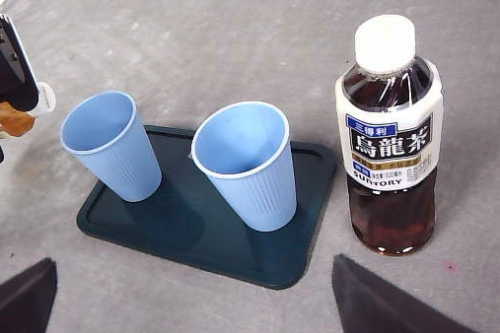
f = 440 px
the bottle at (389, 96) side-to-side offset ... 10.9 cm right
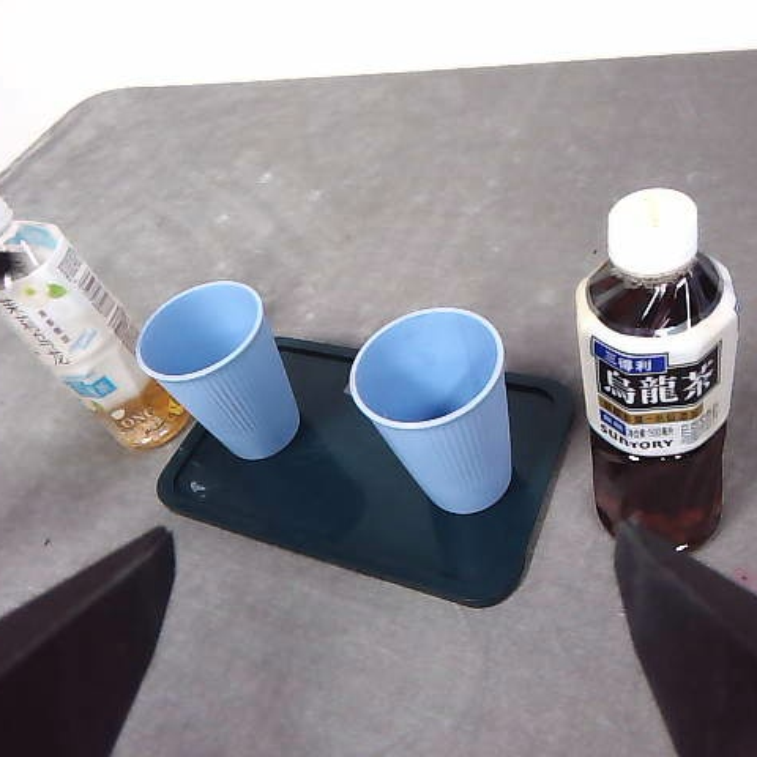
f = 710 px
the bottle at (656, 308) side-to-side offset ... 9.5 cm right
